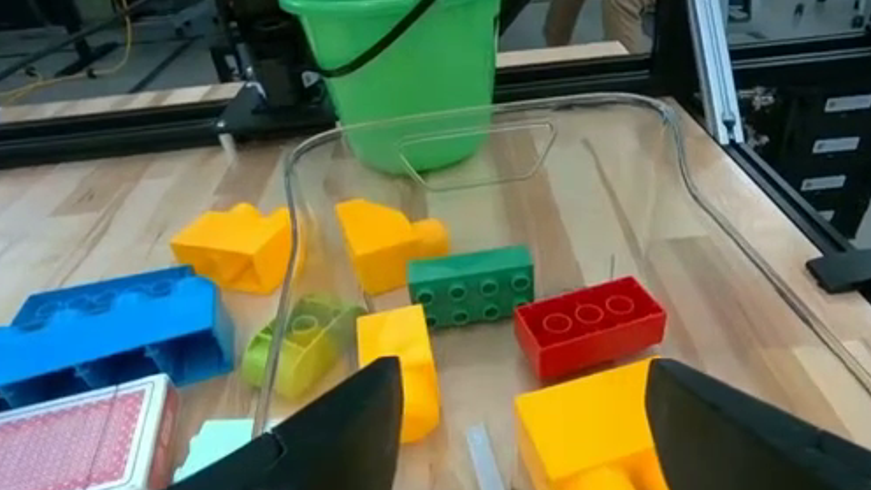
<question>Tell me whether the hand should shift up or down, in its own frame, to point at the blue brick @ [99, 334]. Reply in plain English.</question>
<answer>To aim directly at the blue brick @ [99, 334], the end effector must shift, in its own frame, down.</answer>
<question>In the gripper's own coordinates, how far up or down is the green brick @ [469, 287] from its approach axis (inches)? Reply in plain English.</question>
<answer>The up/down offset of the green brick @ [469, 287] from the tool axis, in the gripper frame, is 1.7 in down.</answer>
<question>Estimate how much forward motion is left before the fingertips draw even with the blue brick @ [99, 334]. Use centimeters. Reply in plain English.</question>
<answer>The remaining forward travel before the fingers are even with the blue brick @ [99, 334] is 15.8 cm.</answer>
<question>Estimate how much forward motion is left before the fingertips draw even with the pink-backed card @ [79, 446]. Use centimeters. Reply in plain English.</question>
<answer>The remaining forward travel before the fingers are even with the pink-backed card @ [79, 446] is 10.5 cm.</answer>
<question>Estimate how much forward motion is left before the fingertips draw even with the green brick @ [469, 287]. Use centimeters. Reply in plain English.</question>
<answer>The remaining forward travel before the fingers are even with the green brick @ [469, 287] is 17.2 cm.</answer>
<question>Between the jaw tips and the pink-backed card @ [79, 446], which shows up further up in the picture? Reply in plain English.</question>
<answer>In the picture, the jaw tips appear further up.</answer>
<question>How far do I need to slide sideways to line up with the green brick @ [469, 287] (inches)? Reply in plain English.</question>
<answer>The left/right gap between the gripper fingers and the green brick @ [469, 287] measures 0.6 in to the left.</answer>
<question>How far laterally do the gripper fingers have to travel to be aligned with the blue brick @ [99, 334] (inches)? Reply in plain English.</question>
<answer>The arm's lateral step to align the jaws with the blue brick @ [99, 334] is 7.9 in to the left.</answer>
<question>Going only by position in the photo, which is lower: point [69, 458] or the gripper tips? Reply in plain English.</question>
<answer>Point [69, 458] is lower in the photo.</answer>
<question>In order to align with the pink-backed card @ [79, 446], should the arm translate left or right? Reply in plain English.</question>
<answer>Relative to my fingers, the pink-backed card @ [79, 446] is on my left.</answer>
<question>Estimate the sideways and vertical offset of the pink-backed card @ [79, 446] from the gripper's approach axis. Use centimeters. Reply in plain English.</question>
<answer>The sideways and vertical offset from the gripper's axis to the pink-backed card @ [79, 446] is 18.1 cm to the left and 9.1 cm down.</answer>
